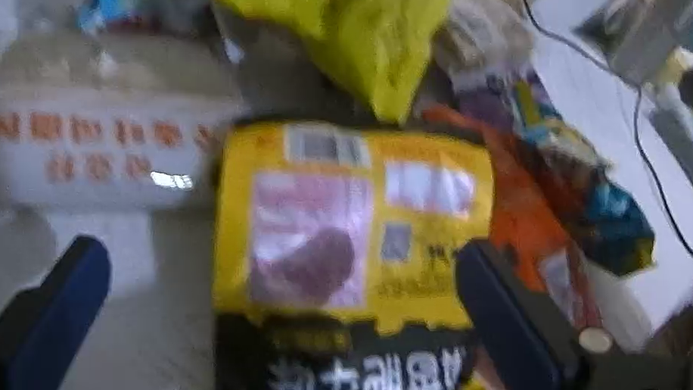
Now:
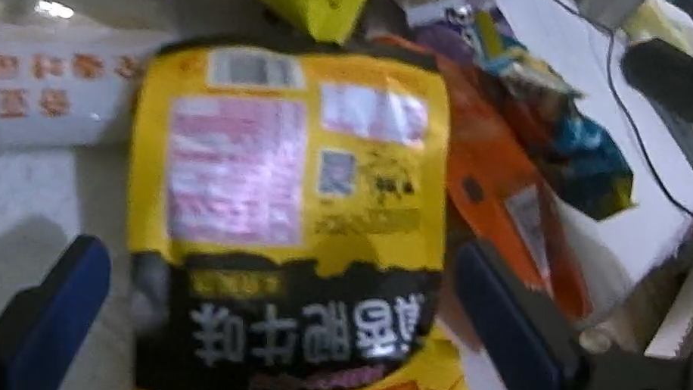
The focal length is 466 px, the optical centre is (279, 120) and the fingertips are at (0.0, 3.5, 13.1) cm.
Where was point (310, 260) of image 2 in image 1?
[371, 319]
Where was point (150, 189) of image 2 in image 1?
[234, 256]
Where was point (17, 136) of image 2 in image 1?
[101, 198]
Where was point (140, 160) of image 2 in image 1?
[225, 230]
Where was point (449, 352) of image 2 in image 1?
out of view
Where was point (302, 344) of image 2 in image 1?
out of view
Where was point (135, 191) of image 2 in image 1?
[220, 258]
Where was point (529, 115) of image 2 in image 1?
[563, 185]
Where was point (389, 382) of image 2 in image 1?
out of view
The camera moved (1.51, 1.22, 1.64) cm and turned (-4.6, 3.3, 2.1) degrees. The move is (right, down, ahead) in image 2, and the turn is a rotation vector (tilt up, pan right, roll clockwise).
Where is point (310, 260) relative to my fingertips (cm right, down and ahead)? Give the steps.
Match in image 1: (371, 319)
Lens distortion: too large to triangulate
Depth by eye ≈ 12.9 cm
Right of the camera = (x - centre x) · depth / focal length = (310 - 279) · 12.9 / 466 = 0.9 cm
Down from the camera = (y - centre y) · depth / focal length = (260 - 120) · 12.9 / 466 = 3.9 cm
Offset = (right, down, depth) - fingertips = (0.9, 3.9, 12.9) - (0.0, 3.5, 13.1) = (0.9, 0.4, -0.2) cm
If I closed now, would that point be between the fingertips? yes
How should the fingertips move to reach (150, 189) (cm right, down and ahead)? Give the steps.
Match in image 1: (234, 256)
Lens distortion: small
Without the rotation = (234, 256) rotated by (4.6, -3.3, -2.1) degrees = (212, 219)
Shift in x = 212 - 150 = 62 px
Pixels from centre = 212 - 279 = -67 px
Depth = (focal length · move right - pixels from centre · move ahead) / shift = (466 · 1.51 - (-67) · 1.64) / 62 = (703.66 - (-109.88)) / 62 = 813.54 / 62 = 13.1 cm
Right of the camera ≈ -3.8 cm
Down from the camera ≈ 2.0 cm
Offset = (right, down, depth) - fingertips = (-3.8, 2.0, 13.1) - (0.0, 3.5, 13.1) = (-3.8, -1.5, 0.0) cm
If I closed now, would that point be between the fingertips? maybe
